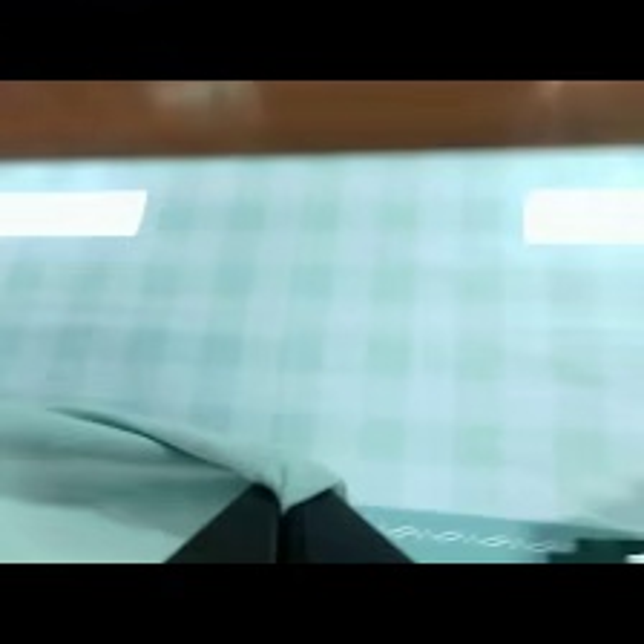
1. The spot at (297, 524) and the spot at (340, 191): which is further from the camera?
The spot at (340, 191).
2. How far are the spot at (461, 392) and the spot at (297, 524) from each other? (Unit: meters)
0.439 m.
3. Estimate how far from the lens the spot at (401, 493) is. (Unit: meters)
0.547 m.
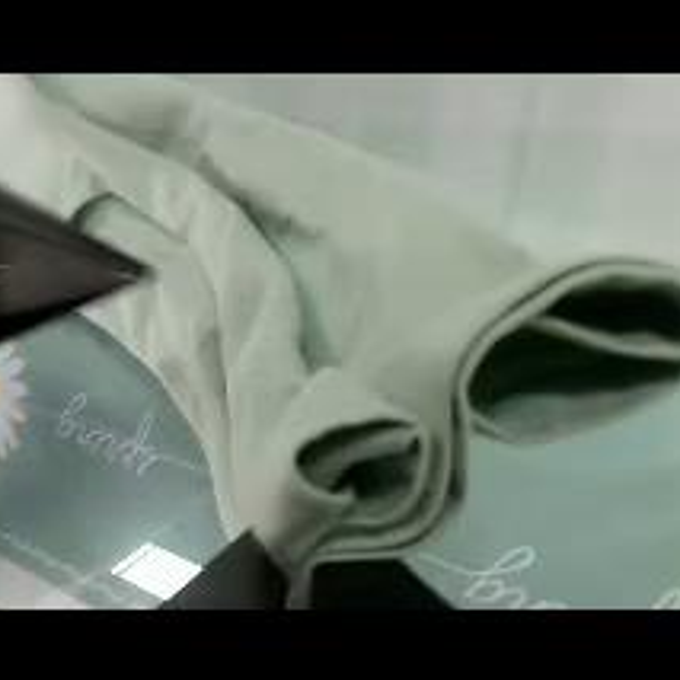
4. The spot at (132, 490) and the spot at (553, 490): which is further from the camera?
The spot at (132, 490).
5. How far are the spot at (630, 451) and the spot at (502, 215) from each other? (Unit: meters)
0.121 m.
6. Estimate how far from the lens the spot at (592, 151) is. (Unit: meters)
0.327 m.
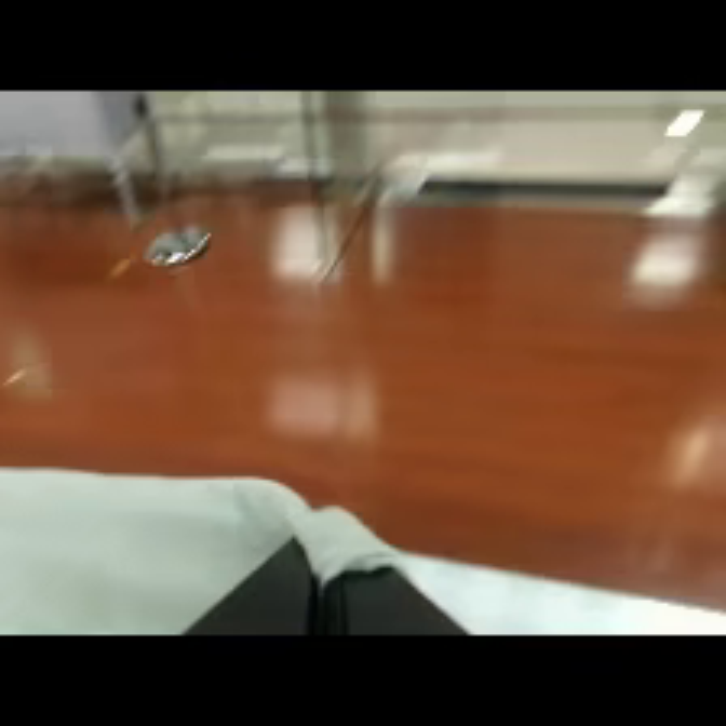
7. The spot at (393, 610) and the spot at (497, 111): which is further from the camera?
The spot at (497, 111).
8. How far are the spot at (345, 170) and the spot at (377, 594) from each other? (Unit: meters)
1.127 m.
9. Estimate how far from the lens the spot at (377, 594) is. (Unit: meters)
0.148 m.
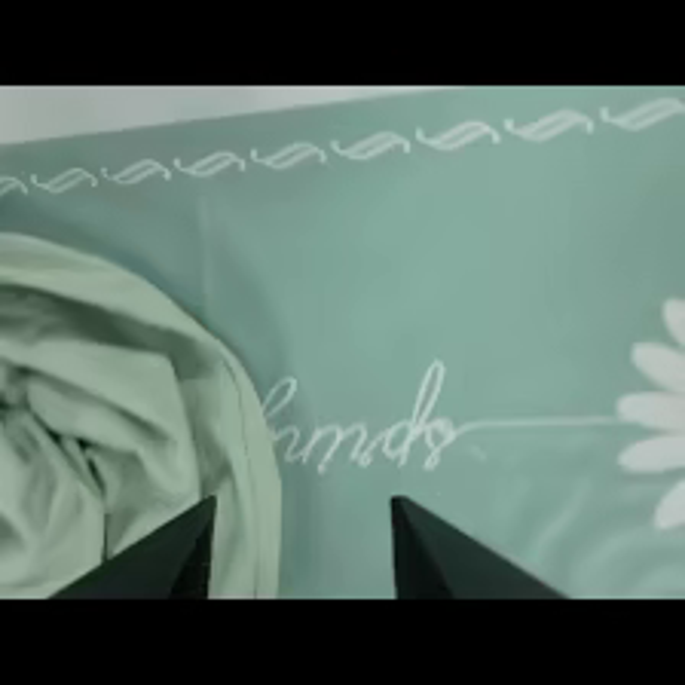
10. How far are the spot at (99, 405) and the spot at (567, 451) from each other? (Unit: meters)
0.213 m.
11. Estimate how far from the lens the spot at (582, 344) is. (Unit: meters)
0.294 m.
